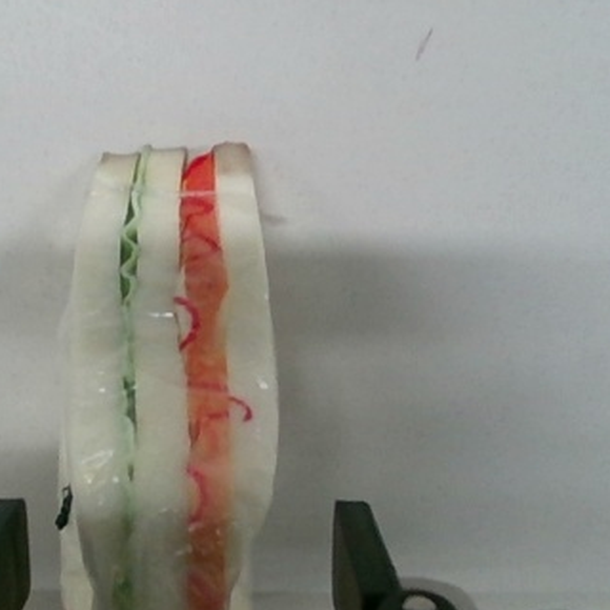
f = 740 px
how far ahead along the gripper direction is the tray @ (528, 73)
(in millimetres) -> roughly 86 mm
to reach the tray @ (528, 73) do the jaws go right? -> yes
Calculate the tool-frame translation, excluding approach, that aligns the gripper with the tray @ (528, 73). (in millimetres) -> right: 103 mm, up: 108 mm
